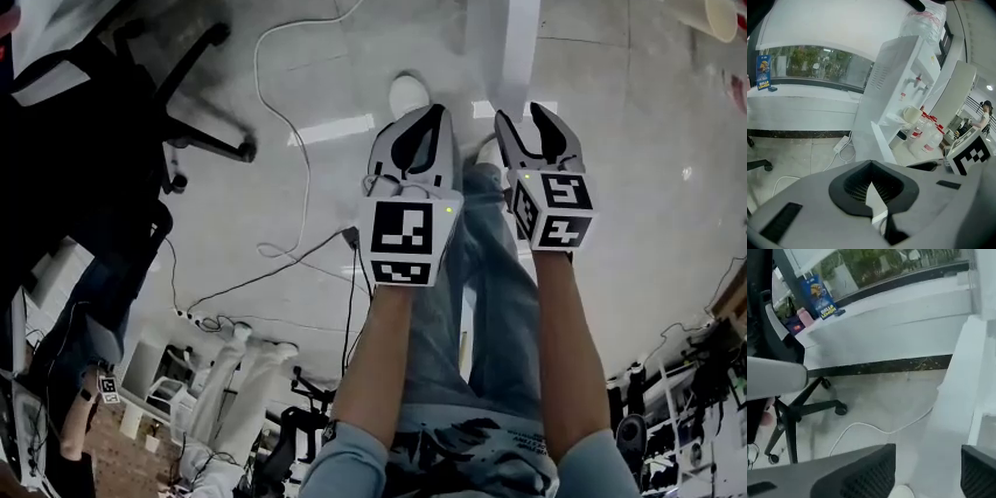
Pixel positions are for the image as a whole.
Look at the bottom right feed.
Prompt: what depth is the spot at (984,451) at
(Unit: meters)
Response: Roughly 0.070 m.

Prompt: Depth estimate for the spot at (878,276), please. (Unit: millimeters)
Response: Roughly 871 mm.

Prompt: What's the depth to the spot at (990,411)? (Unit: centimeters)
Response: Roughly 36.2 cm.

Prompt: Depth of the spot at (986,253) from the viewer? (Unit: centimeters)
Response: Roughly 12.1 cm.

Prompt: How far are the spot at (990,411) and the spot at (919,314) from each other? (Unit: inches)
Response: Roughly 17.9 in.

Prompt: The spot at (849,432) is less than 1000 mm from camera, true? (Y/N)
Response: Y.

